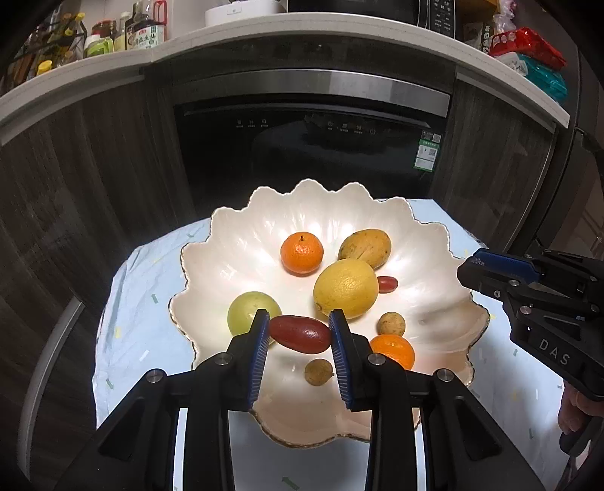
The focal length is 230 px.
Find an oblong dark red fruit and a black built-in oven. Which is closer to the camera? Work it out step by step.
Oblong dark red fruit: at (299, 334), depth ≈ 10.9 cm
Black built-in oven: at (310, 150), depth ≈ 44.3 cm
Comparison: 10.9 < 44.3
Closer: oblong dark red fruit
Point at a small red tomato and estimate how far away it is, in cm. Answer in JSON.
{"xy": [386, 283], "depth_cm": 23.8}
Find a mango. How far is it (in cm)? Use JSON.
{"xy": [364, 246], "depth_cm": 24.7}
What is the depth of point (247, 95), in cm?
37.4
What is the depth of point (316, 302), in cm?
20.1
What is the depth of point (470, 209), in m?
0.437
